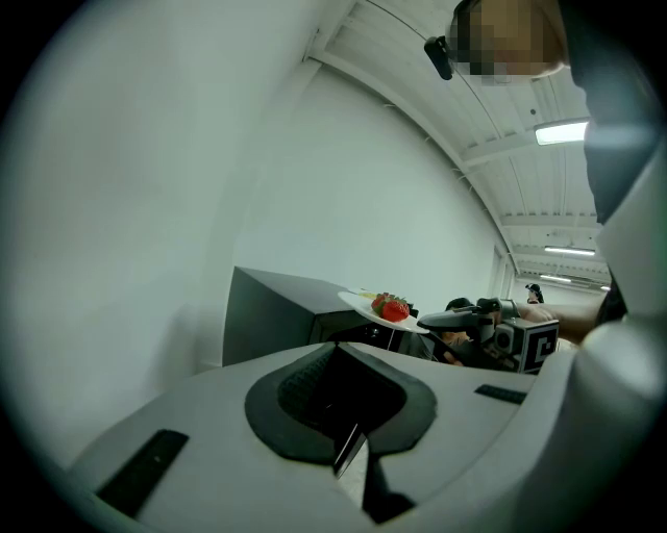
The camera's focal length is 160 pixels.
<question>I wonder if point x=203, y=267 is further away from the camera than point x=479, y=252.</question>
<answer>no</answer>
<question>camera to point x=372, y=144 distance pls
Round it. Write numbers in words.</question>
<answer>three feet</answer>
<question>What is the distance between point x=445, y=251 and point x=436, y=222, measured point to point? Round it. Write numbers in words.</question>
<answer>one foot</answer>
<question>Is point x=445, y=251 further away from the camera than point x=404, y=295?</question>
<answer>yes</answer>
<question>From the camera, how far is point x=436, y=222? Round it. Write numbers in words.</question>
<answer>five feet</answer>
